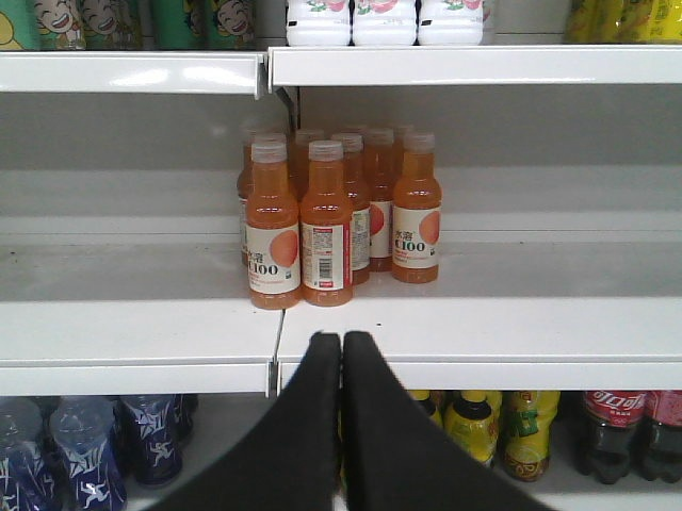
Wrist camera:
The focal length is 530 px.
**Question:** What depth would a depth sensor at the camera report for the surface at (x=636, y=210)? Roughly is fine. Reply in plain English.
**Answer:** I'd say 848 mm.

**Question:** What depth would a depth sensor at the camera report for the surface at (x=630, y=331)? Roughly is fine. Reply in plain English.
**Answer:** I'd say 593 mm.

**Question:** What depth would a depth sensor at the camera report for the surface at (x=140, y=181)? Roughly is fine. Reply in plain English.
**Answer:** I'd say 832 mm.

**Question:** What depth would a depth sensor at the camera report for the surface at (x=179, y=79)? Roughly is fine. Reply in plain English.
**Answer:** I'd say 439 mm.

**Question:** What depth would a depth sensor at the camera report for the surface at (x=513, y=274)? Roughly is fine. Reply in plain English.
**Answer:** I'd say 742 mm.

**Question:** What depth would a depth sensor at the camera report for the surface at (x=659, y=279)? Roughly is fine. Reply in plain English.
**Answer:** I'd say 721 mm.

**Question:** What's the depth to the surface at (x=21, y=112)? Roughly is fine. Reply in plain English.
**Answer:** Depth: 791 mm.

